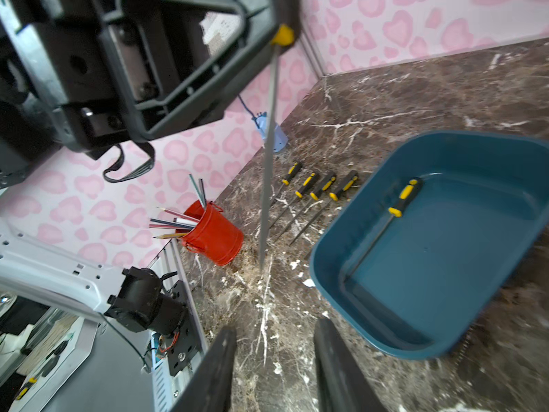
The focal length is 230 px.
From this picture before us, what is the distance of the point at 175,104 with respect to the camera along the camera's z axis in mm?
109

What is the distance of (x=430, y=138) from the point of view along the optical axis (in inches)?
12.12

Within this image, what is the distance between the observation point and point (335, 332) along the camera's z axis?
87mm

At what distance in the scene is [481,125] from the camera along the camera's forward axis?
0.348 meters

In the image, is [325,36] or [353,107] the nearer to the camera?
[353,107]

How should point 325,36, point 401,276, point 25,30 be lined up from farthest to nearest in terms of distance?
point 325,36, point 401,276, point 25,30

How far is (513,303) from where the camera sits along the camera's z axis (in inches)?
8.78

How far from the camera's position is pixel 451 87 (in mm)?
425

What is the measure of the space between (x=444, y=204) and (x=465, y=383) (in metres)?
0.187

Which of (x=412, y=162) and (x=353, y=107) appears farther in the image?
(x=353, y=107)

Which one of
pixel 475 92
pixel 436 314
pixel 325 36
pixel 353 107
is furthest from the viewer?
pixel 325 36

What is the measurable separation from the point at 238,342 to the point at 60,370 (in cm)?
57.9

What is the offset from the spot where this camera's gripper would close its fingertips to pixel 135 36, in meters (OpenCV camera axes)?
(-0.066, -0.123, 0.009)

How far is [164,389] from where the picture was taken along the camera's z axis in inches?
15.73

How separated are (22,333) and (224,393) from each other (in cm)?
148.6

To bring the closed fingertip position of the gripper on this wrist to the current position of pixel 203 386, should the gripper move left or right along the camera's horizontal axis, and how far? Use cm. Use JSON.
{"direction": "left", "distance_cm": 2.3}

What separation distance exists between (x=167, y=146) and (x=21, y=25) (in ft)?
2.040

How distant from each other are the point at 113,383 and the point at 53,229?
0.392 m

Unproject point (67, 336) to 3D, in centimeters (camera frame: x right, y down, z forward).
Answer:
(-60.7, 35.6, 65.4)

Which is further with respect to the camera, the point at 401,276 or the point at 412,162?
the point at 412,162

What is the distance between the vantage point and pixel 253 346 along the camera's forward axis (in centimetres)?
35.5

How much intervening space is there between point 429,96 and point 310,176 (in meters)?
0.259

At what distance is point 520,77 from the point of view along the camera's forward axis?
14.09 inches

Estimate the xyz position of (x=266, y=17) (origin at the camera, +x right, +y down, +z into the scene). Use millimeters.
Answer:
(-3, -65, 85)

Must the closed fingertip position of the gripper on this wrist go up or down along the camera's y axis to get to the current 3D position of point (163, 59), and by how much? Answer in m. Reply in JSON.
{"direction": "up", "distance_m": 0.117}

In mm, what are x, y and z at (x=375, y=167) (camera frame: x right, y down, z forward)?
(182, -65, 421)

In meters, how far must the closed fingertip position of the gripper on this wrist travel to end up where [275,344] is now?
0.278
